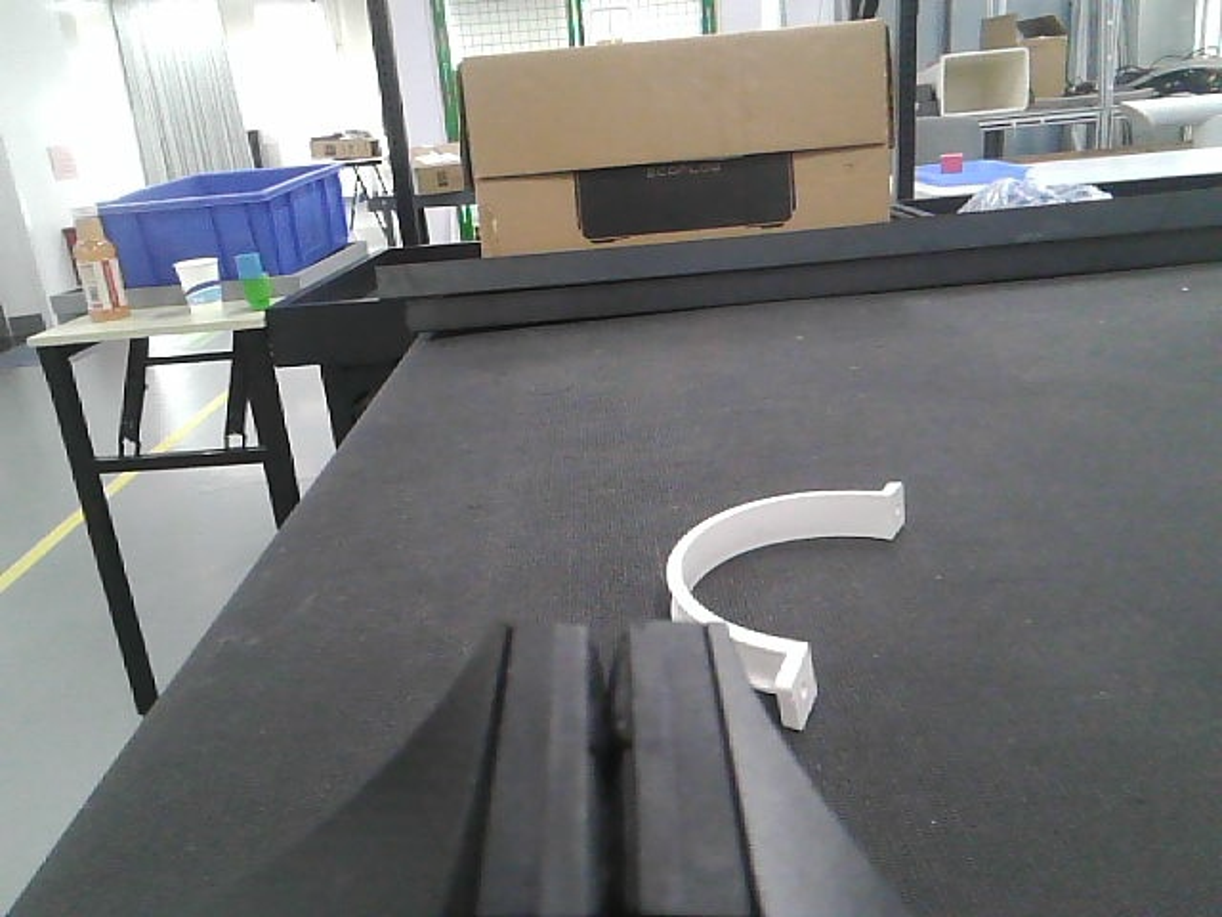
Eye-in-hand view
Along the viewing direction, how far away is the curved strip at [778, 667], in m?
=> 0.370 m
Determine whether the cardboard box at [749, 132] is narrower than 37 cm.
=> yes
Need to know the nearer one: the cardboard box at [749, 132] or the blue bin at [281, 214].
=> the cardboard box
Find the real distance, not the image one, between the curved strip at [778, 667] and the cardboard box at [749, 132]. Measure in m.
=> 0.780 m
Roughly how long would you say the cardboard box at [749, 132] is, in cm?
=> 46.0 cm
